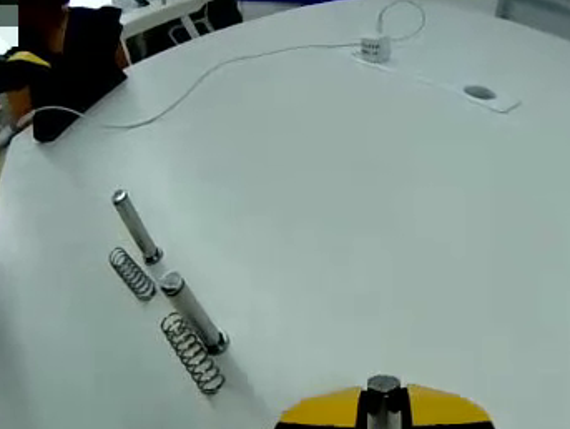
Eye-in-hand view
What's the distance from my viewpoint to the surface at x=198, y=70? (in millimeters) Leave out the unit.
558
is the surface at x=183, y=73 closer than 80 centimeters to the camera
Yes.
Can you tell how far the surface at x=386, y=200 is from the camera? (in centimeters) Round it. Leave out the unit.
25
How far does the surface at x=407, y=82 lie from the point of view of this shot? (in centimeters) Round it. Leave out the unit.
40
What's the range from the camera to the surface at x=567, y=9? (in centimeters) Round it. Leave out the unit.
59
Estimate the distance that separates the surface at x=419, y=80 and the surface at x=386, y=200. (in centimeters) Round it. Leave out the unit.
24
